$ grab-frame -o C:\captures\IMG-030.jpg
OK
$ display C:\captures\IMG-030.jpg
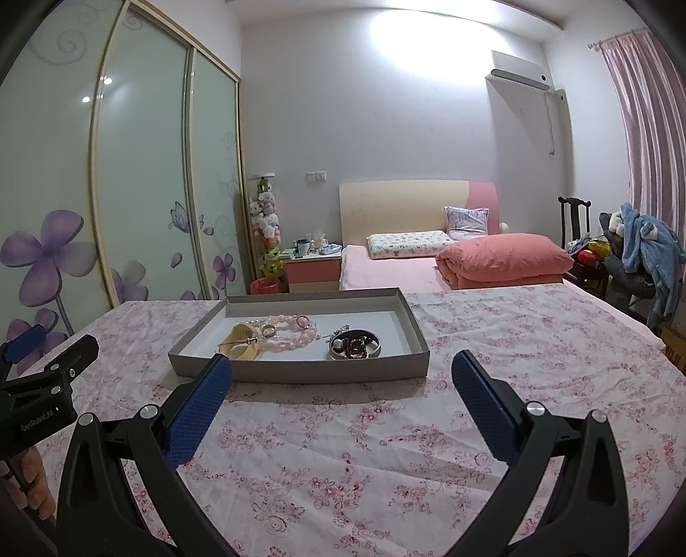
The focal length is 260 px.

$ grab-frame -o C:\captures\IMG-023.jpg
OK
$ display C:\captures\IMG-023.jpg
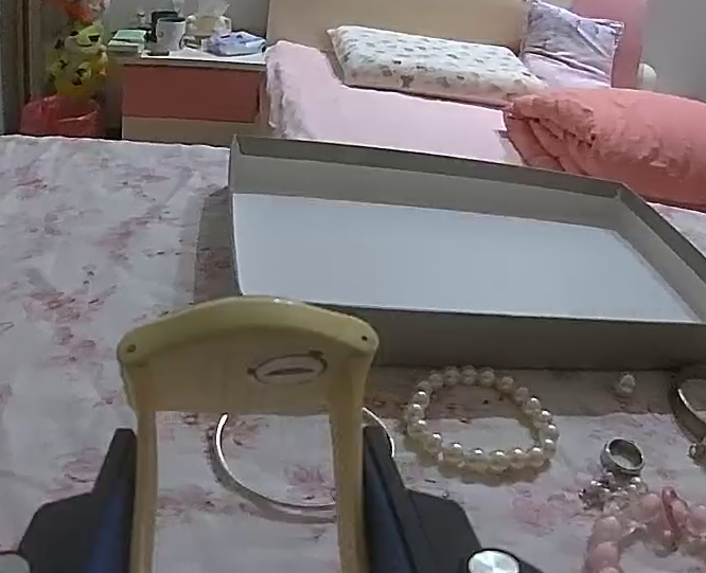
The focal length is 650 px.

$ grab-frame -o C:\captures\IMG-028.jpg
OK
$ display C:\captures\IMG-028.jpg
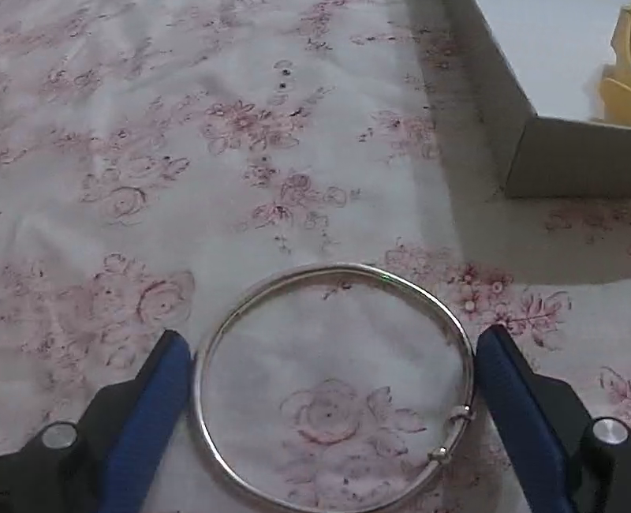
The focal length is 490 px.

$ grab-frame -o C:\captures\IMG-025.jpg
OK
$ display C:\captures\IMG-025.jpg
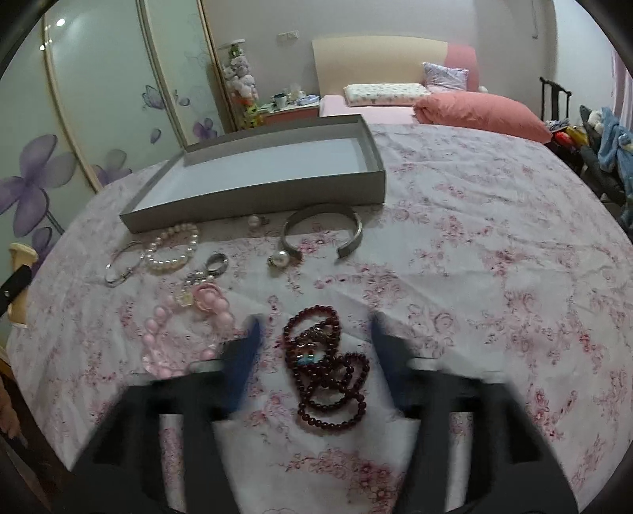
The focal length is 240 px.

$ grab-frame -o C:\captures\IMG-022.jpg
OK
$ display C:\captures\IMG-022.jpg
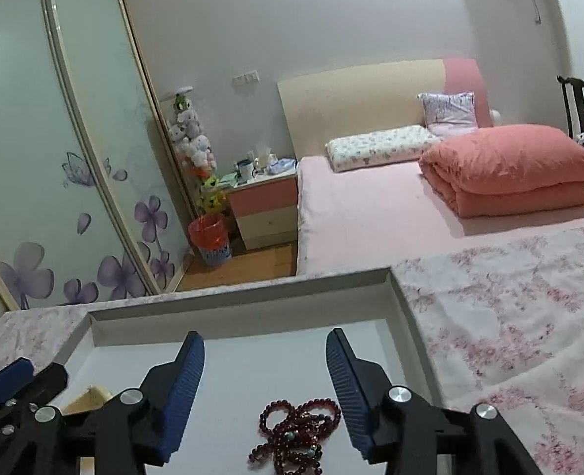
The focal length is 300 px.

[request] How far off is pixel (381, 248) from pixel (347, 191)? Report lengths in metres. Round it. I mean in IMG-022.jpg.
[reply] approx. 0.5 m
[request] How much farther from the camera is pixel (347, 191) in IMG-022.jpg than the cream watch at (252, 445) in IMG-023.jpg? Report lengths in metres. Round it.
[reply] 1.1 m
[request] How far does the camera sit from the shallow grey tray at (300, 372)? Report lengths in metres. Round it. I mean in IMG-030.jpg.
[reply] approx. 0.3 m
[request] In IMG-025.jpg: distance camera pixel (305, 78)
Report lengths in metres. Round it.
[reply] approx. 1.7 m
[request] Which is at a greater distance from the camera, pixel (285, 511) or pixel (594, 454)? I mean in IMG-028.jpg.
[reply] pixel (285, 511)
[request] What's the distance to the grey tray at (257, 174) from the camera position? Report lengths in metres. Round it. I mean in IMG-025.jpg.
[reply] approx. 0.3 m
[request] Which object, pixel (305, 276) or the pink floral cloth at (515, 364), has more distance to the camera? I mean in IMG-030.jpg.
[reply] pixel (305, 276)
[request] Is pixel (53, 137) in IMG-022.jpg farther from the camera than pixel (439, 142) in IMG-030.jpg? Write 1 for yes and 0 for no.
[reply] 0
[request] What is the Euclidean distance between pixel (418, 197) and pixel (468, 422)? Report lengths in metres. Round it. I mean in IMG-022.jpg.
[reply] approx. 1.2 m
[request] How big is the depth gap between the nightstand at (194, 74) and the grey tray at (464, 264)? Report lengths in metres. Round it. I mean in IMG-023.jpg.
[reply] approx. 1.5 m
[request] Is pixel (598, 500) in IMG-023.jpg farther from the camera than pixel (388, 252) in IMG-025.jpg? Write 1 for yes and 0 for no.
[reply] 1
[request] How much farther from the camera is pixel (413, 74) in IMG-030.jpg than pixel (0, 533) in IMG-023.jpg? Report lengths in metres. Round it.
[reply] 1.7 m
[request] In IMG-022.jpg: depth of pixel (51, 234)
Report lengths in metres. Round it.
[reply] approx. 1.0 m
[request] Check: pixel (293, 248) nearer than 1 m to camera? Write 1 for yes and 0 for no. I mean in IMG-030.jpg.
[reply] 0
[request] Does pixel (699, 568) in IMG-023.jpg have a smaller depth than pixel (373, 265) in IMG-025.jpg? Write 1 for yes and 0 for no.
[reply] 0
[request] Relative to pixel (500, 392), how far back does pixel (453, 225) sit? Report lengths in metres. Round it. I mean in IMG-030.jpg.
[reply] approx. 2.0 m
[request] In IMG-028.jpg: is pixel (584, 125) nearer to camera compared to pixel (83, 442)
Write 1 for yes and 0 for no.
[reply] 0
